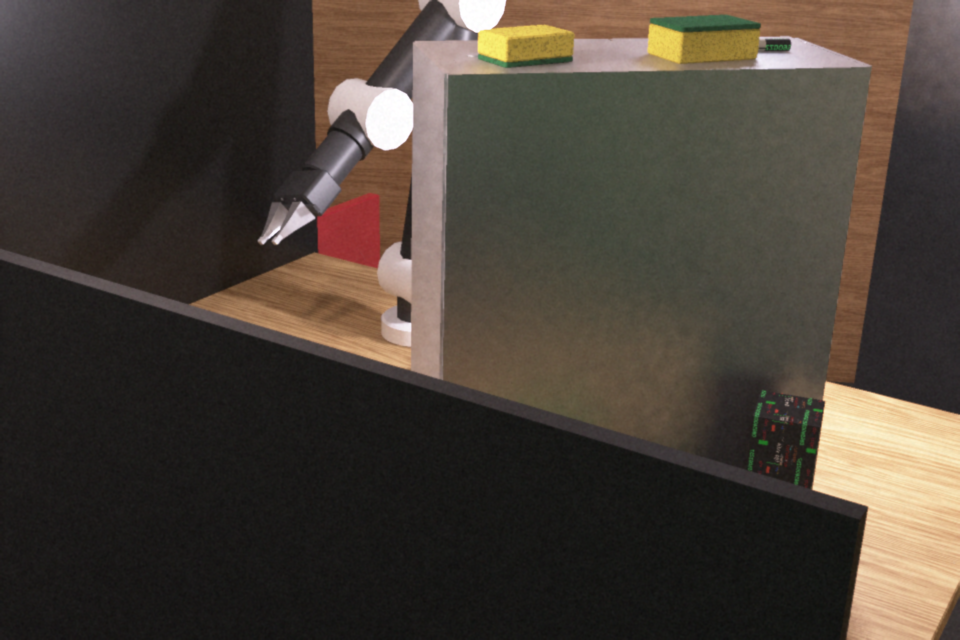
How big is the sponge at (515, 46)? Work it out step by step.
True size ≈ 10.3 cm
Edge pixels: (478, 49), (573, 42)
Apparent size = √((573 − 478)² + (49 − 42)²) = 95 px
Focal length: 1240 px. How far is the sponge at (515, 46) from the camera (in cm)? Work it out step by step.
Distance = focal length × true size ÷ apparent size = 1240 × 10.3 ÷ 95 = 134.4 cm
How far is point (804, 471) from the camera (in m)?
1.437
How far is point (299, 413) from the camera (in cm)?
104.9
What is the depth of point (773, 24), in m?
3.759
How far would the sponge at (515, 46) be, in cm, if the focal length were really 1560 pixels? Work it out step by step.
Distance = focal length × true size ÷ apparent size = 1560 × 10.3 ÷ 95 = 169.1 cm
